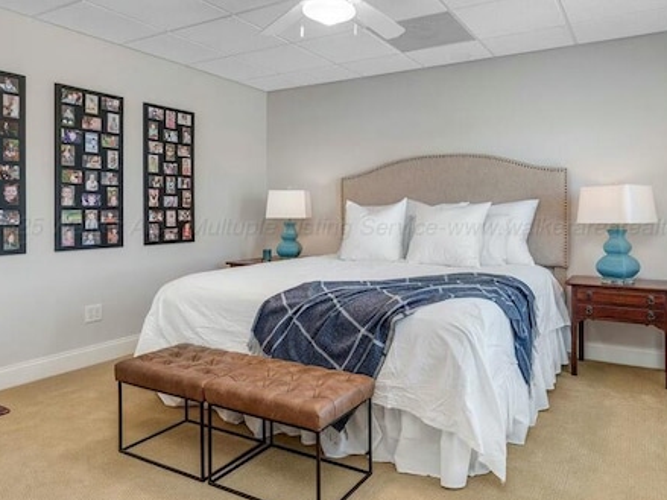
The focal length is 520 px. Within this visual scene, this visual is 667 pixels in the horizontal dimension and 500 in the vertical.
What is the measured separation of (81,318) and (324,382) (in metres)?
2.59

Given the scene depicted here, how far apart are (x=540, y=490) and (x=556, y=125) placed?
111 inches

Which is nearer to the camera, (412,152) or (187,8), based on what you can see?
(187,8)

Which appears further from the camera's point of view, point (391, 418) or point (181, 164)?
point (181, 164)

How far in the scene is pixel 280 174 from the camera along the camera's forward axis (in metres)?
5.48

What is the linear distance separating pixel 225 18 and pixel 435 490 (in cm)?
305

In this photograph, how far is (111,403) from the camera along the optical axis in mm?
3214

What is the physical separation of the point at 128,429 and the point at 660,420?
2.85m

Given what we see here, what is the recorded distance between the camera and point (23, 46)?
3514mm

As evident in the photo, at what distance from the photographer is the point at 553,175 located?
3.93 metres

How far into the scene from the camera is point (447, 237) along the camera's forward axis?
12.4 feet

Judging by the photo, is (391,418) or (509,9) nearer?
(391,418)

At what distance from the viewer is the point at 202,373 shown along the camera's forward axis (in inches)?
92.4

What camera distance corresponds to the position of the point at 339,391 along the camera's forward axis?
205 centimetres

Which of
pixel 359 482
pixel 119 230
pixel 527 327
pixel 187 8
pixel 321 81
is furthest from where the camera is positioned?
pixel 321 81

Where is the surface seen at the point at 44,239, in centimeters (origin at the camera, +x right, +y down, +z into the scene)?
(-199, -8, 371)

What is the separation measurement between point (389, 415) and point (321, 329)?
500 mm

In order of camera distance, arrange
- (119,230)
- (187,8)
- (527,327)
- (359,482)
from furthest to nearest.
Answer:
(119,230) > (187,8) > (527,327) > (359,482)

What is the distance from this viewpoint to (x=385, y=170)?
15.5 ft

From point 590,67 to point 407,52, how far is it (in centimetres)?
139

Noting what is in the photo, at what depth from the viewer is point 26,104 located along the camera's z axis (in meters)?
3.53

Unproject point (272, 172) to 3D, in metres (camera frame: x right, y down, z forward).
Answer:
(-0.64, -0.83, 5.53)

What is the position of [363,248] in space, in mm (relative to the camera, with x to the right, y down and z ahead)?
(247, -15, 4149)
